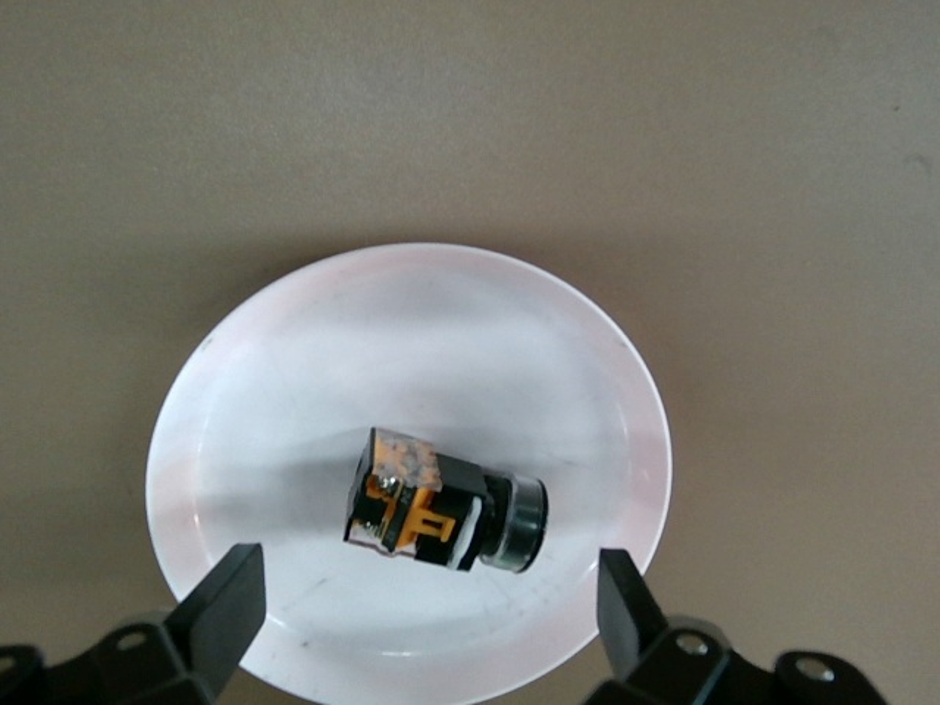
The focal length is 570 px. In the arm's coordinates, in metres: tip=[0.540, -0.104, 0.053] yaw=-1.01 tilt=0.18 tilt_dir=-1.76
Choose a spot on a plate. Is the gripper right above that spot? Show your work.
Plate: at (461, 348)
Going straight down, the gripper lands at: (430, 518)
Error right in the image ~ 0.016 m
Error up in the image ~ 0.049 m
Image right, in the arm's axes = (cos(yaw), sin(yaw)) = (cos(-1.01), sin(-1.01)) = (0.532, -0.847)
Image up, in the arm's axes = (-sin(yaw), cos(yaw)) = (0.847, 0.532)
Move = error right * image right + error up * image up = 0.016 * (0.532, -0.847) + 0.049 * (0.847, 0.532) = (0.050, 0.013) m
Goal = tip + move = (0.540, -0.104) + (0.050, 0.013) = (0.590, -0.091) m
Length of the move = sqrt(0.050**2 + 0.013**2) = 0.052 m
Lined up (within 0.02 m)? 0.052 >= 0.02, so no
